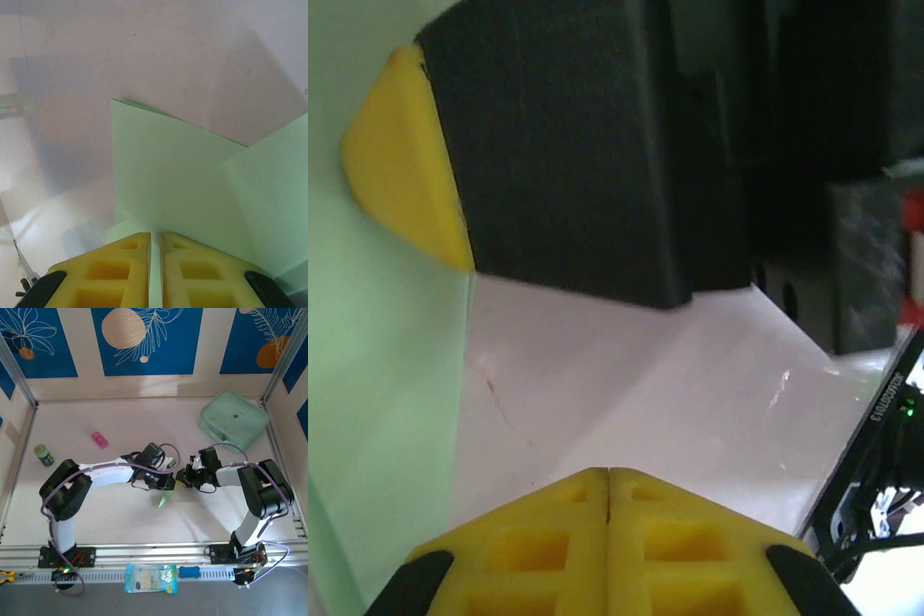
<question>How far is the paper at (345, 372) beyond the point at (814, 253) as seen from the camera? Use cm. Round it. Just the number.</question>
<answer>4</answer>
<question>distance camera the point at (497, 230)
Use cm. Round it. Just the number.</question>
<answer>8</answer>
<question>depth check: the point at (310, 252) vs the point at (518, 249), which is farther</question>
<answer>point at (310, 252)</answer>
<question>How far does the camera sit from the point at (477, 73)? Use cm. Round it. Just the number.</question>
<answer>7</answer>
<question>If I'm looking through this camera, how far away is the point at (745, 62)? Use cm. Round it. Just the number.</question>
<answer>8</answer>
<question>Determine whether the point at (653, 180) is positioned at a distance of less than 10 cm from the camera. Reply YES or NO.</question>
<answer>YES</answer>
